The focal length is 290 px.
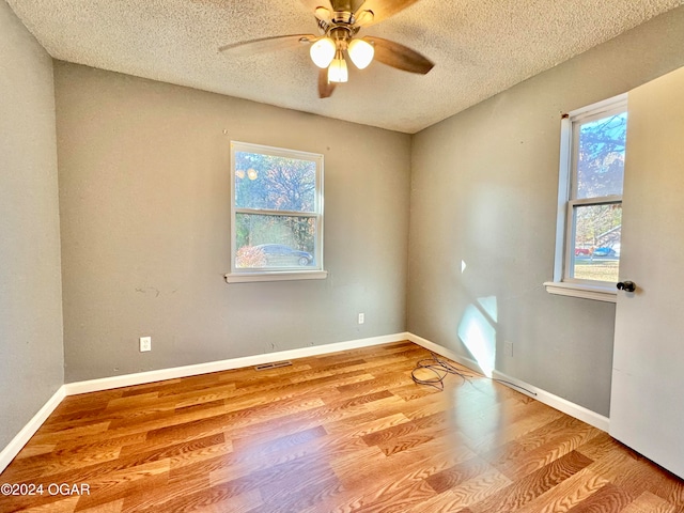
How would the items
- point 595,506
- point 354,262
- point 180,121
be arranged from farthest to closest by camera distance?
1. point 354,262
2. point 180,121
3. point 595,506

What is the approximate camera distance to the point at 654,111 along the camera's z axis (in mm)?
1529

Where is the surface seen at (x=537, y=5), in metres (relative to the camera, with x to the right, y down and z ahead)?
(1.05, -1.34, 1.55)

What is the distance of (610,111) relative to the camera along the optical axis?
1.87 metres

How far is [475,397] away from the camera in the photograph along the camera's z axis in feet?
7.32

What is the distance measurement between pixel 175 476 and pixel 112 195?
6.51 feet

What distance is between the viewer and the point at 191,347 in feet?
8.25

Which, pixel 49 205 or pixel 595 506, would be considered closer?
pixel 595 506

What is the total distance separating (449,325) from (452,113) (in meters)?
2.13

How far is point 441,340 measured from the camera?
10.1 feet

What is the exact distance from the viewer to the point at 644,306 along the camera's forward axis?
157cm

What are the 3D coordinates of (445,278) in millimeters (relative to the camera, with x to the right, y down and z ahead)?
(1081, 230, 3021)

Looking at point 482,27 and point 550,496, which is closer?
point 550,496

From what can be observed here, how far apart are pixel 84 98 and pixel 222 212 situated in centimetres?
121

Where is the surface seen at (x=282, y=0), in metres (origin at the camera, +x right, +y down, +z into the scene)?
(-0.31, -1.34, 1.51)

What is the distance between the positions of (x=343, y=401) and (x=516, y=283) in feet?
5.45

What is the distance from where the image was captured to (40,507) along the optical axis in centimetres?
125

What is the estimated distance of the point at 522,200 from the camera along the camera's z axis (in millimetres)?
2301

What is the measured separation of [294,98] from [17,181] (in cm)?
197

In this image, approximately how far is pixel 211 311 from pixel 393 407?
1.72m

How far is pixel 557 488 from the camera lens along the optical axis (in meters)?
1.39

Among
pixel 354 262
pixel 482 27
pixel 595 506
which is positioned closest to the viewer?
pixel 595 506

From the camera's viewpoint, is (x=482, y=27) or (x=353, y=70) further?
(x=353, y=70)
